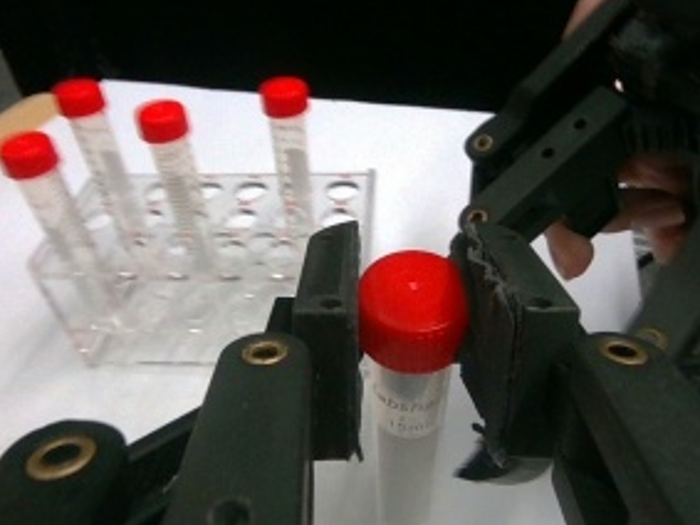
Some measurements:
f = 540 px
- camera-nearest of point (688, 174) and point (500, 323): point (500, 323)
- sensor-to-point (189, 315) distance: 0.26 m
- farther target (point (641, 380), the red cap at (411, 318)): the red cap at (411, 318)
- point (535, 367) range from camera: 0.07 m
- estimated depth of point (124, 90): 0.54 m
- d(the red cap at (411, 318), point (688, 174)): 0.12 m
- camera-to-point (424, 283) distance: 0.09 m
